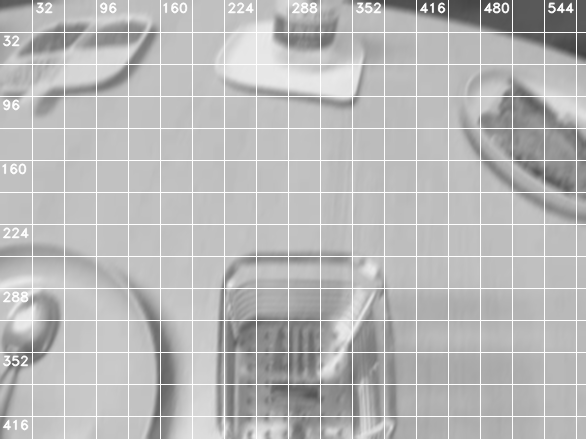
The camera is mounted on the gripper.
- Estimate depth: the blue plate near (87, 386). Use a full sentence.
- The blue plate near (87, 386) is at a depth of 27.7 cm.
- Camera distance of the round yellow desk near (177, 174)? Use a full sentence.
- The round yellow desk near (177, 174) has a depth from the camera of 39.7 cm.
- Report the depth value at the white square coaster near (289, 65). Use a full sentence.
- From where the picture was taken, the white square coaster near (289, 65) is about 47.1 cm away.
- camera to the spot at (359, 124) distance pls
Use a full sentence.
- The range from the camera to the spot at (359, 124) is 44.3 cm.
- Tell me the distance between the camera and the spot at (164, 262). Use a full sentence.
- The spot at (164, 262) sits 34.4 cm from the camera.
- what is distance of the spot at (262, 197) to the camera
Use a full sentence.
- The spot at (262, 197) appears at a camera distance of 38.5 cm.
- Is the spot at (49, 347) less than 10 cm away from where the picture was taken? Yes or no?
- No.
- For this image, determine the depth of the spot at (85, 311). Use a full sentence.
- The spot at (85, 311) lies at roughly 30.5 cm from the camera.
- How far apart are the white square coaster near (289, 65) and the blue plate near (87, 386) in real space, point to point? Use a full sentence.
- Taking depth into account, the white square coaster near (289, 65) and the blue plate near (87, 386) are 37.3 cm apart.
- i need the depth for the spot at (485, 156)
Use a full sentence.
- The range from the camera to the spot at (485, 156) is 43.0 cm.
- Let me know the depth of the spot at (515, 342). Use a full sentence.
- The depth of the spot at (515, 342) is 31.7 cm.
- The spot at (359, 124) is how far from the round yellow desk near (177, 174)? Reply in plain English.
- Straight-line distance, the round yellow desk near (177, 174) to the spot at (359, 124): 16.7 cm.
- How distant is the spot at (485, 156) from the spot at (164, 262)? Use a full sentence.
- distance from the spot at (164, 262) to the spot at (485, 156) is roughly 29.7 cm
